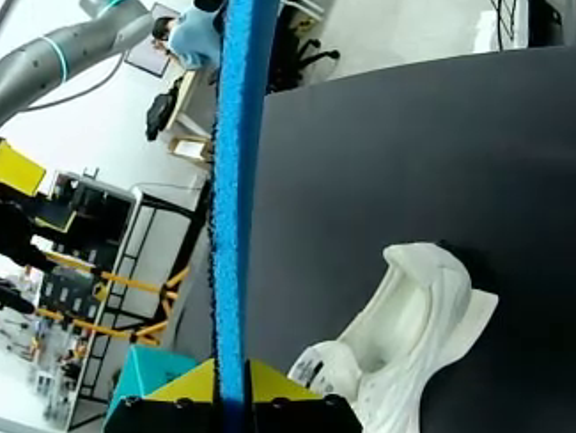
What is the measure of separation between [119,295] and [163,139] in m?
1.504

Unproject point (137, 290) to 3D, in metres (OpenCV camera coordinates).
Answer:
(-1.402, 0.699, 3.269)

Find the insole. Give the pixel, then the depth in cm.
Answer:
(238, 139), 6.7 cm

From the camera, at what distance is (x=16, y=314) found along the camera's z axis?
2706 mm

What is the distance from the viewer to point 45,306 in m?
2.399

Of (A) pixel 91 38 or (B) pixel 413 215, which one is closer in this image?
(B) pixel 413 215

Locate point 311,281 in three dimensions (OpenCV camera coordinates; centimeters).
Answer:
(3.7, 9.9, 57.2)

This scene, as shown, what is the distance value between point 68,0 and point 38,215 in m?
3.159

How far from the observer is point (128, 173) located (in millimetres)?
2944

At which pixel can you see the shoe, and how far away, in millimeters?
[406,343], 305 millimeters

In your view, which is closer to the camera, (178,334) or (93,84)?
(178,334)

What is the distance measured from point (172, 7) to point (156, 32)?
0.749m

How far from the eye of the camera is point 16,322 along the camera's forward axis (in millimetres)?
2715

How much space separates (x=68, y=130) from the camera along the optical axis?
261.0cm

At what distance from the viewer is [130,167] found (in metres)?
2.940

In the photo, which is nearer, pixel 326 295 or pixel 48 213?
pixel 48 213

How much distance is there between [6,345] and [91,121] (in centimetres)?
230.5

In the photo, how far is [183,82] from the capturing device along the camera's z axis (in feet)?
8.639

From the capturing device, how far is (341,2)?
260.9cm
